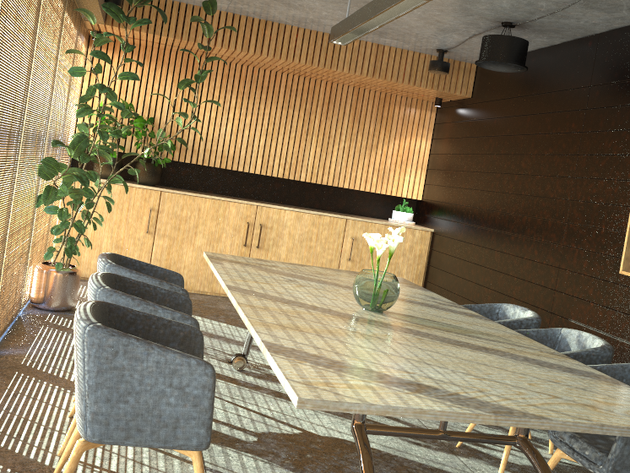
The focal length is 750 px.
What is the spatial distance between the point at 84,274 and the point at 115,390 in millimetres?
6440

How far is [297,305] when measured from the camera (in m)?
4.45

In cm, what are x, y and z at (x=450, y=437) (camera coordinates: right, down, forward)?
(63, 94, 354)

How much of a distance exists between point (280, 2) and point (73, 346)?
4.14 metres

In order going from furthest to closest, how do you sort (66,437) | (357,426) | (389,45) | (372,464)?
(389,45) > (66,437) > (357,426) > (372,464)

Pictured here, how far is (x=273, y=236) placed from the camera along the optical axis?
9.80 metres

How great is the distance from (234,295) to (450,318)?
56.4 inches

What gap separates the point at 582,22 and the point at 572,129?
1.05 m

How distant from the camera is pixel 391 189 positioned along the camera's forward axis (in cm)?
1080

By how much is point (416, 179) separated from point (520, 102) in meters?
2.67

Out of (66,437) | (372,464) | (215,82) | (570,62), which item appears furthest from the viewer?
(215,82)

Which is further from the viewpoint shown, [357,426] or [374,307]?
[374,307]

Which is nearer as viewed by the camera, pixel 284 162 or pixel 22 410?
pixel 22 410

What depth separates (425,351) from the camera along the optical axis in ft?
12.1

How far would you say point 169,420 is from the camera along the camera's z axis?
3262mm

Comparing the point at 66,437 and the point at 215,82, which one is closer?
the point at 66,437

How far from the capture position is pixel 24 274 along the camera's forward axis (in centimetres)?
686

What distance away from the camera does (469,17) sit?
726 centimetres

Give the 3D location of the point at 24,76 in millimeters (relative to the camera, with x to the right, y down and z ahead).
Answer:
(-2028, -1116, 5191)

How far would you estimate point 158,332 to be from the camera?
3.79 meters

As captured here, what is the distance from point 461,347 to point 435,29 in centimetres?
499

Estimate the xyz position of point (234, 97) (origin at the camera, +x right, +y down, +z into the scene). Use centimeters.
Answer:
(-109, -188, 1010)

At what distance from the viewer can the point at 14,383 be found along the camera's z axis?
5114mm
